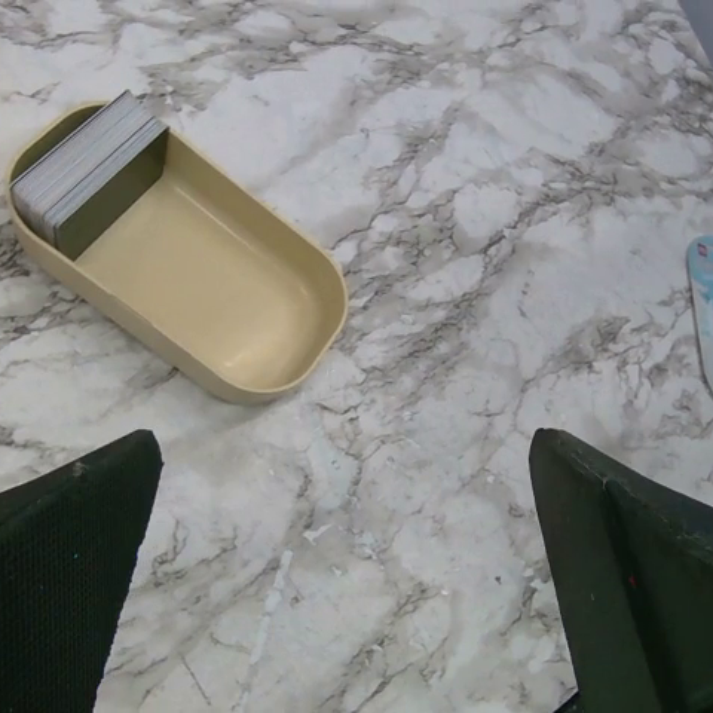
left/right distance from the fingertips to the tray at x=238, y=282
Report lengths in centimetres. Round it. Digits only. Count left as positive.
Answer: 8
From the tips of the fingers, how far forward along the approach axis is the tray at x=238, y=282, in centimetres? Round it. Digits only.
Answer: 21
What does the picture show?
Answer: A beige container holding a stack of cards sits on a marble-patterned surface, with two dark gripper fingers in the foreground and part of a light blue object at the right edge.
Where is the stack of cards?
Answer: The stack of cards is inside the beige container, at one end.
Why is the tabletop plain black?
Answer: It isn't; it's white and grey with a marble pattern.
